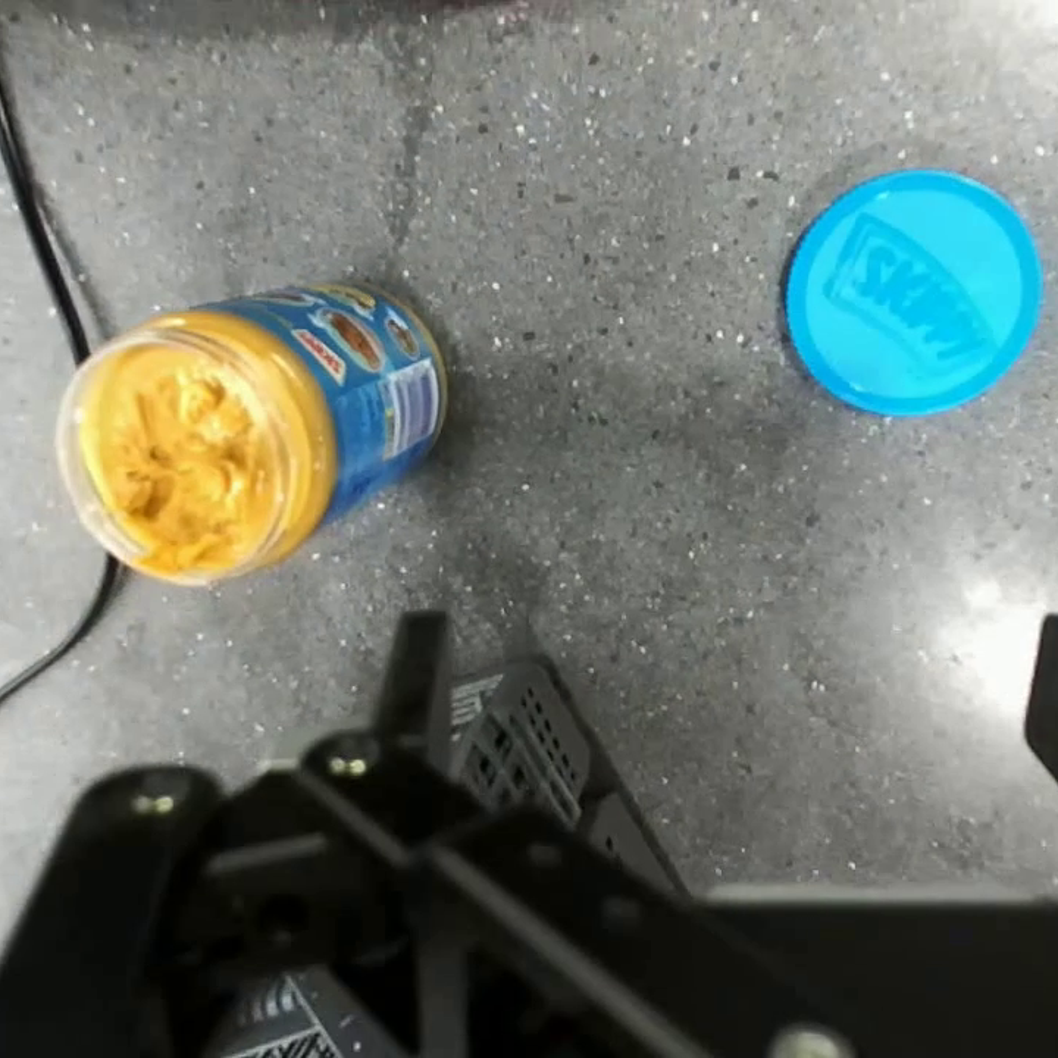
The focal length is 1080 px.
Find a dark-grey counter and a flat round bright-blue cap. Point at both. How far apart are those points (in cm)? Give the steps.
Dark-grey counter: pixel (645, 498), depth ≈ 37.8 cm
Flat round bright-blue cap: pixel (913, 291), depth ≈ 31.9 cm
Gap across the image ≈ 9.4 cm
Depth gap = 37.8 - 31.9 = 5.9 cm
Straight-line distance = √(gap across the image² + depth gap²) = √(9.4² + 5.9²) = 11.1 cm
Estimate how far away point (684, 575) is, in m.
0.38
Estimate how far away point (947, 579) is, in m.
0.36
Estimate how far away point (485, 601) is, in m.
0.41
